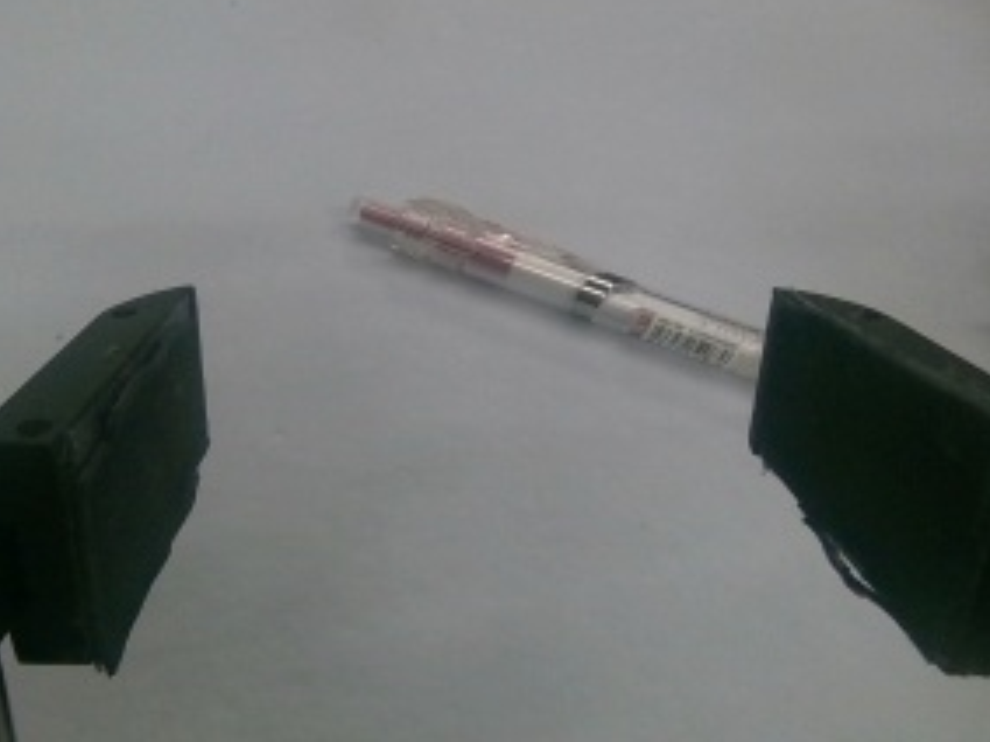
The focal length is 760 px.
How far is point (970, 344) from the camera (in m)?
0.20
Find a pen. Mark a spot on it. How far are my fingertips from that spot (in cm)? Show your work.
Where the fingertips would meet: at (470, 335), depth ≈ 11.2 cm
Pen: at (554, 274), depth ≈ 17.4 cm
Forward = object depth - fingertip depth = 17.4 - 11.2 = 6.2 cm
Right of the fingertips ≈ 2.5 cm
Down from the fingertips ≈ -1.3 cm
Total distance = sqrt(forward^2 + right^2 + down^2) = sqrt(6.2^2 + 2.5^2 + (-1.3)^2) = 6.8 cm
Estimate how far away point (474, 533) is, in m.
0.14
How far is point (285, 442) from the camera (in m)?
0.14
